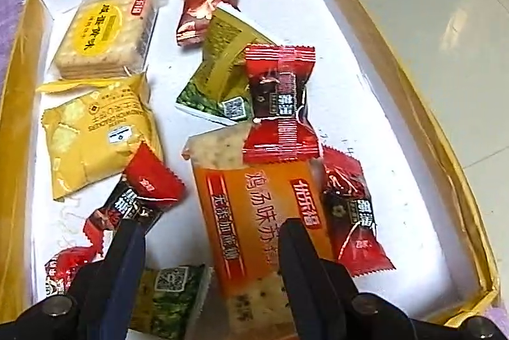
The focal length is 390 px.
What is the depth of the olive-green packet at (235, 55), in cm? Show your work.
Physical size ≈ 6.2 cm
Opposite edges: (209, 118), (250, 22)
Size in the image = √((250 − 209)² + (118 − 22)²) = 104 px
Depth = focal length × physical size / size in the image = 390 × 6.2 / 104 = 23.2 cm
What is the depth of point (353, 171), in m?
0.187
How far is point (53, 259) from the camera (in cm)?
20.3
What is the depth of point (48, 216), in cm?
22.3
